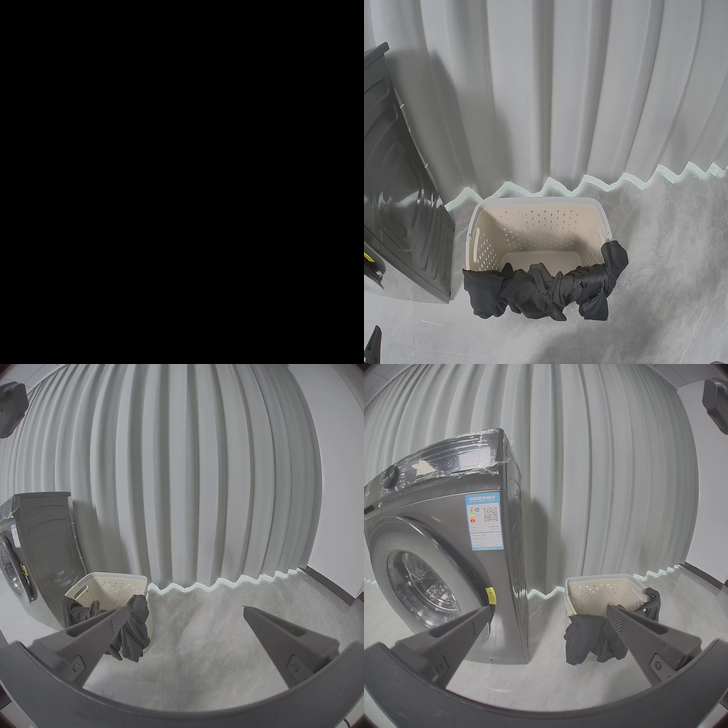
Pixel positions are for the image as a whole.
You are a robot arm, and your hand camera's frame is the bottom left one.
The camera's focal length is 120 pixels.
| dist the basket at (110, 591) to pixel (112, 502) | 63 cm |
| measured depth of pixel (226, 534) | 96 cm |
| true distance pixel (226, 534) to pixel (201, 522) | 24 cm |
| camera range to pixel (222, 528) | 91 cm |
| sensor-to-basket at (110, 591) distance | 65 cm |
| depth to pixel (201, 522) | 90 cm |
